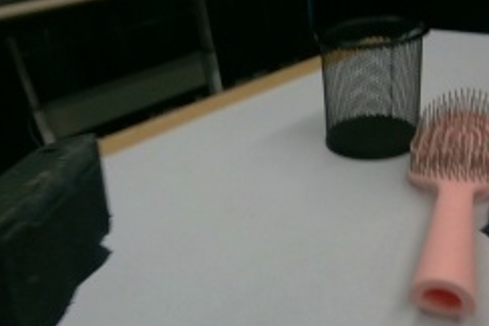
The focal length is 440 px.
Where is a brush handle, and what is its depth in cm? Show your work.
Location: (443, 278)
Edges: (424, 245), (474, 251)
Apparent size = √((474 − 424)² + (251 − 245)²) = 50 px
Physical size ≈ 2.5 cm
Distance = focal length × physical size ÷ apparent size = 440 × 2.5 ÷ 50 = 22.0 cm
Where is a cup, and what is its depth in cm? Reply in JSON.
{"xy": [369, 47], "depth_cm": 32.0}
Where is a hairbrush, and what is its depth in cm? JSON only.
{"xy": [463, 131], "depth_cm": 34.2}
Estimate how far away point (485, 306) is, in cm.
22.4
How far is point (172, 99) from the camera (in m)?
2.00
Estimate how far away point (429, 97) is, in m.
0.47
